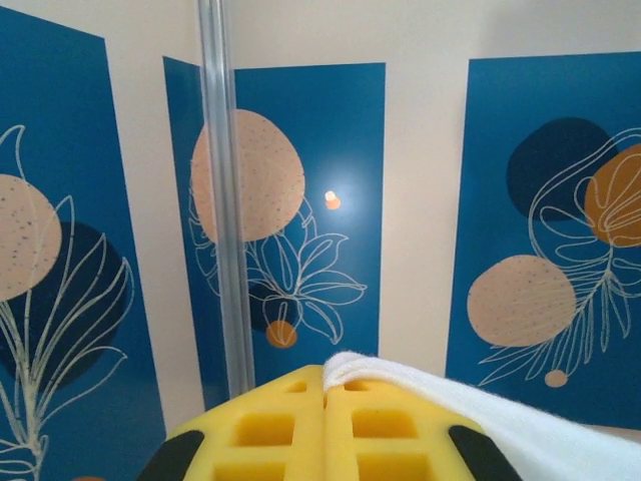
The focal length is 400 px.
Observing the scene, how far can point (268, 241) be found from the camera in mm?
715

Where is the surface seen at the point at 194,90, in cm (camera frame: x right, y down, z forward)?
(-19.5, -23.0, 60.4)

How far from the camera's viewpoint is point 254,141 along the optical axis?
2.203ft

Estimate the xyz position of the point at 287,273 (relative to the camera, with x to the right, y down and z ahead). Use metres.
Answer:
(-0.061, 0.061, 0.726)

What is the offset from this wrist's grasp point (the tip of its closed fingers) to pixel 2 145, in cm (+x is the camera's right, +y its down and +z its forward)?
(-25.5, -11.0, 21.7)

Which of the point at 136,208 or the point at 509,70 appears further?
the point at 509,70

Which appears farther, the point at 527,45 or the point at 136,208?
the point at 527,45

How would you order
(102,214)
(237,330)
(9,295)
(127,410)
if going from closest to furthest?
(9,295) < (102,214) < (127,410) < (237,330)

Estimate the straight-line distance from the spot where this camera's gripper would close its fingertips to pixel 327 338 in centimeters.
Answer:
67.0

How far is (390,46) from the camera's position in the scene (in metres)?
0.595

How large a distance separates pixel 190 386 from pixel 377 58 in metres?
0.586

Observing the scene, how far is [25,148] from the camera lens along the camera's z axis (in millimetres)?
330

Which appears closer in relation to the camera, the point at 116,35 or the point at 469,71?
the point at 116,35

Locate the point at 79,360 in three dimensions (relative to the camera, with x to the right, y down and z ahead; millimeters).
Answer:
(-244, 122, 395)

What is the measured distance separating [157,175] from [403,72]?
0.391 meters

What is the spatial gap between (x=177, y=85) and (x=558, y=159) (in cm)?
57.4

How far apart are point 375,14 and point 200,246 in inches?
17.65

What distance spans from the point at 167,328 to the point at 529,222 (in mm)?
573

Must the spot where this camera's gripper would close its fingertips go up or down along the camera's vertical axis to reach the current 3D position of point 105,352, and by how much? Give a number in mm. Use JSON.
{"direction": "down", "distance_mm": 89}

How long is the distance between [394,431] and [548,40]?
2.149 feet

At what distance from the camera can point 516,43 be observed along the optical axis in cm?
56.2

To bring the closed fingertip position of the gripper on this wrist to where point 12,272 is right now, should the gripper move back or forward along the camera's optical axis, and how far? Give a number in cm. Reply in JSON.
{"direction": "forward", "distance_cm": 22.8}

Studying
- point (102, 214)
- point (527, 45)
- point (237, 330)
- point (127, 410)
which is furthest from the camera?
point (237, 330)

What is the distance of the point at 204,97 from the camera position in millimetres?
632

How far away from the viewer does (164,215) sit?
0.537 m

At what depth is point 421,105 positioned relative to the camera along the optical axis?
0.608 meters

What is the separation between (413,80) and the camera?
1.972 feet
